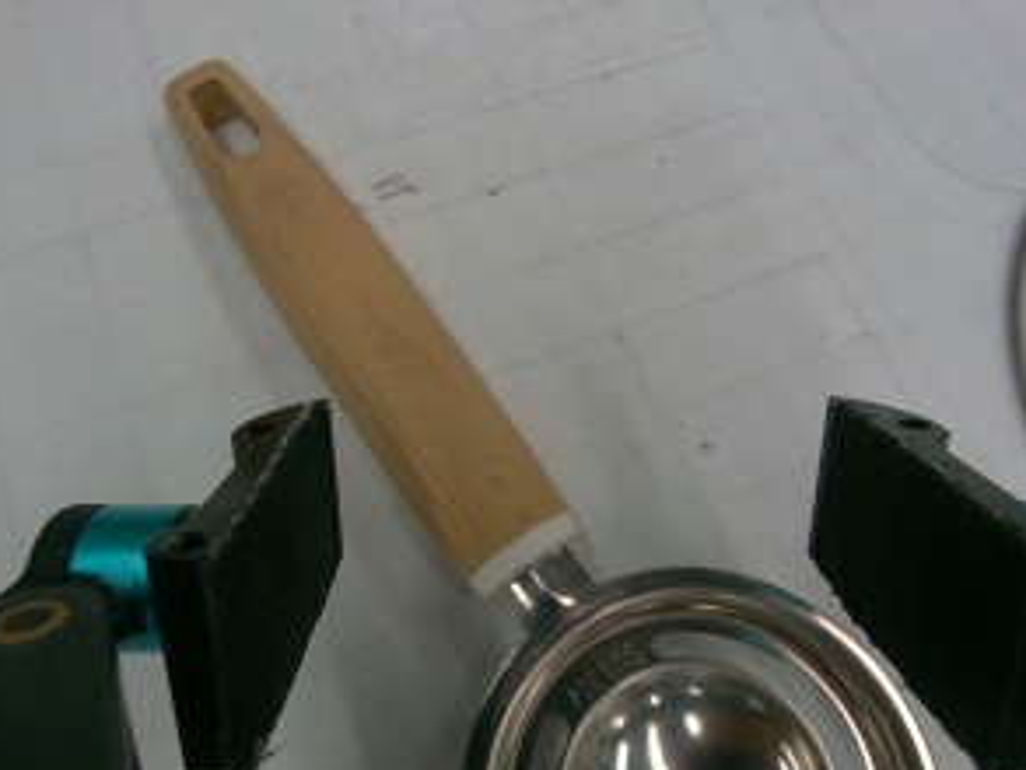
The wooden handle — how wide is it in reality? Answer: 21 millimetres
